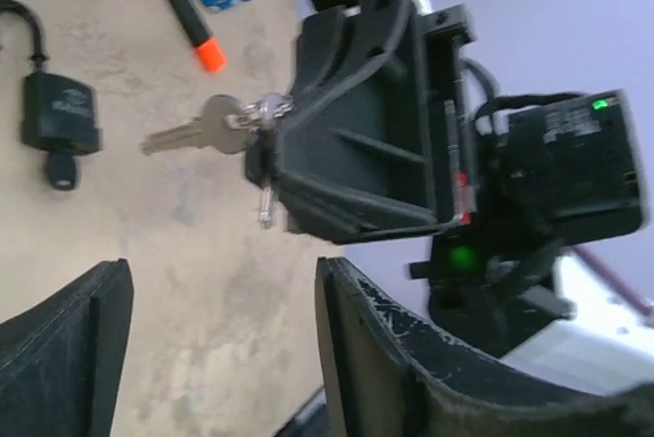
[request] With the origin at the black padlock at pixel column 61, row 133 and x increasing to the right in the image, is the key at pixel column 212, row 130's x coordinate positive or negative?
[reply] Positive.
[request] If the arm was aimed at the black padlock at pixel column 61, row 133 but stopped at the key at pixel column 212, row 130, on which side of its target did it miss, right or left?
[reply] Right.
